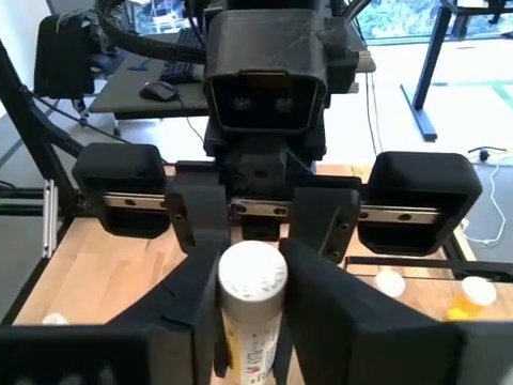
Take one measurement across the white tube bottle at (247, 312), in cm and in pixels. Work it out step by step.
True size ≈ 1.5 cm
Endpoints: (222, 312), (281, 312)
Size in the image = 281 - 222 = 59 px
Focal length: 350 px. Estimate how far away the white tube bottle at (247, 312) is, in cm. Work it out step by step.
Distance from the camera = focal length × true size / size in the image = 350 × 1.5 / 59 = 8.9 cm
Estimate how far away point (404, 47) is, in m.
3.18
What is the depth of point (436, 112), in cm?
236.6
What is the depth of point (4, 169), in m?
2.42
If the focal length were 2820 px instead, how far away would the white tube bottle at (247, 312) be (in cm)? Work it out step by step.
Distance from the camera = focal length × true size / size in the image = 2820 × 1.5 / 59 = 71.7 cm
